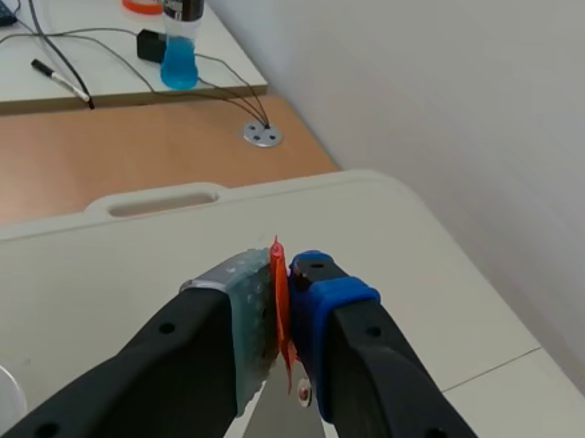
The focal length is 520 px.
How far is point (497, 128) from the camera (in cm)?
64.5
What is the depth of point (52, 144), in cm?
80.0
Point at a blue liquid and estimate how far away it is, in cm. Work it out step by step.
Location: (179, 72)
Opposite edges: (179, 37), (179, 88)
Size in the image = 88 - 37 = 51 px
Actual size ~ 8.8 cm
Depth = focal length * actual size / size in the image = 520 * 8.8 / 51 = 89.7 cm
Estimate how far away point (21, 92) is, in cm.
84.5
